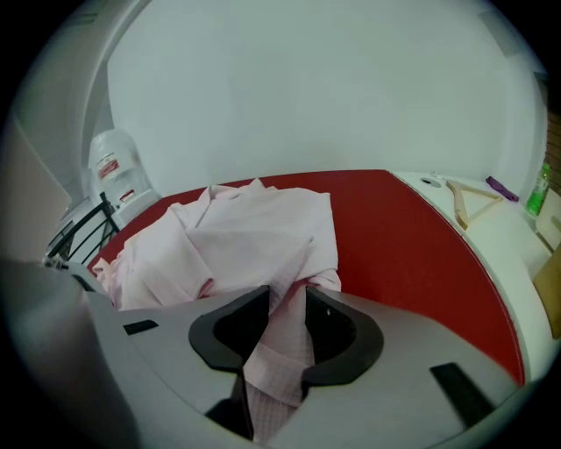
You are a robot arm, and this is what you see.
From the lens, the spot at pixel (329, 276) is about 0.12 meters away.
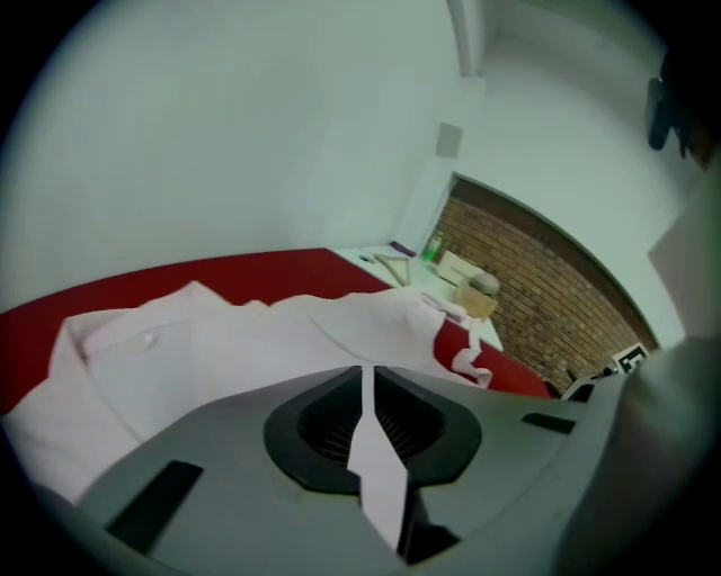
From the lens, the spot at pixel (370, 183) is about 0.57 meters away.
